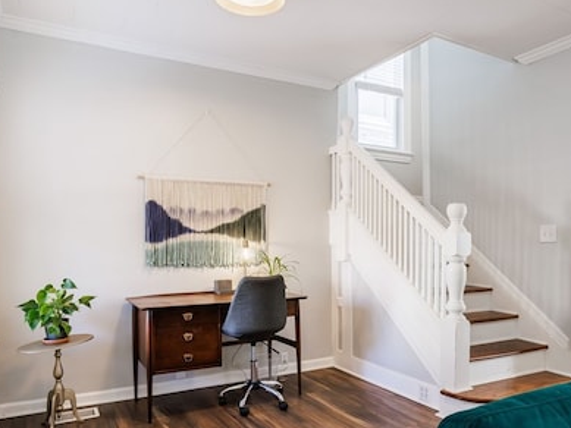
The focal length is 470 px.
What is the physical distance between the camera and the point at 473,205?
4.26 m

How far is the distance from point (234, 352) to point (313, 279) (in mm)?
950

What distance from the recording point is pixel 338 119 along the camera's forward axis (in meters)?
4.50

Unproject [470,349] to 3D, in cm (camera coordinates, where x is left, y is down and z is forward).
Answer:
(-133, 97, 324)

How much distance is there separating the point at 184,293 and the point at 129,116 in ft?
4.59

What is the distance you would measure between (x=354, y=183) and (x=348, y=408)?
1.86 m

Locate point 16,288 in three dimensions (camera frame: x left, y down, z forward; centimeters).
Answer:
(178, 50, 320)

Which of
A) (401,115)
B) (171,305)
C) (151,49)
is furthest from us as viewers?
(401,115)

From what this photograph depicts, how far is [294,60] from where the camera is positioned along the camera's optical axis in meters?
3.92

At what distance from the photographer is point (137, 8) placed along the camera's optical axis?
3.12 metres

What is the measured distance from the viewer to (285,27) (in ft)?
11.0

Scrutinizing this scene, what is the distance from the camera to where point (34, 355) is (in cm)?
323

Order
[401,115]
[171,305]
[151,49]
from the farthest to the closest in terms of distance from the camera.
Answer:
1. [401,115]
2. [151,49]
3. [171,305]

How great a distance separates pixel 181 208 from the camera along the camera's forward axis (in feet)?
12.2

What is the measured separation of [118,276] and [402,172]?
299 centimetres

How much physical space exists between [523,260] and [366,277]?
1.28 m

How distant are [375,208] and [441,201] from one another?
1232 millimetres

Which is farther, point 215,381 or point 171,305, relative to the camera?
point 215,381

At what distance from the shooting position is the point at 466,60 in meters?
4.37

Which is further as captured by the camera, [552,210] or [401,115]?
[401,115]

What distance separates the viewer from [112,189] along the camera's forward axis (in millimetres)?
3541

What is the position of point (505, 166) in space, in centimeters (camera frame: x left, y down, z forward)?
(-186, -40, 392)

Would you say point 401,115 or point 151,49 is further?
point 401,115
